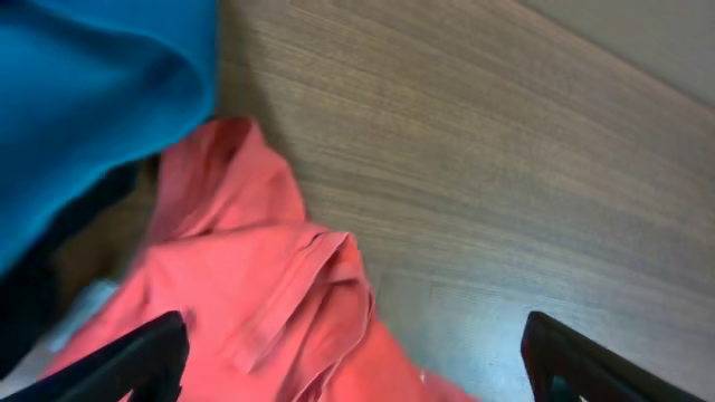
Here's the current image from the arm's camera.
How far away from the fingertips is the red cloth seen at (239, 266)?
94mm
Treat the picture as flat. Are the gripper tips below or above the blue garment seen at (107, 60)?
below
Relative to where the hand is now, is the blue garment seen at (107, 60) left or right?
left
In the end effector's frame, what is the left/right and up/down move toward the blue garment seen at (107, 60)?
left: 73mm; up: 63mm
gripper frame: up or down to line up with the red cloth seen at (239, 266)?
down
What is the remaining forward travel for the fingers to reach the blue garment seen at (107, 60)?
42mm
